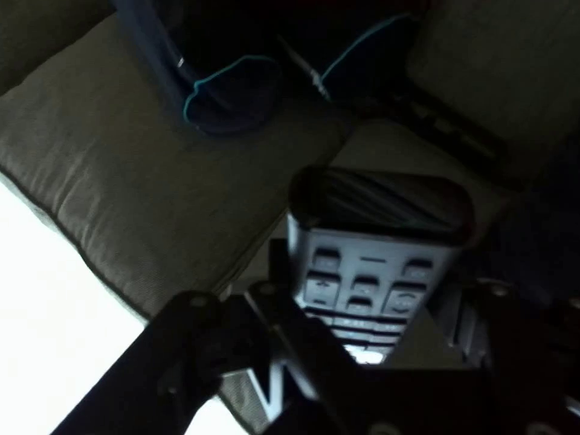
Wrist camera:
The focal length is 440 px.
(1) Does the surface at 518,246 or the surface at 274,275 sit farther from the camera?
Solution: surface at 518,246
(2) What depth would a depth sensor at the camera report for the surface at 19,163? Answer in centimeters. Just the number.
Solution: 71.9
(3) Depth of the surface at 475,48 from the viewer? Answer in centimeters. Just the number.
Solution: 67.2
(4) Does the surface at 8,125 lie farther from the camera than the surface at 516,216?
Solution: yes
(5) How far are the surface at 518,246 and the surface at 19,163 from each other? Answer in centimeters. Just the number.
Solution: 73.6
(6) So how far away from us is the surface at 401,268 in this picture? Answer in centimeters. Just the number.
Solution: 12.5
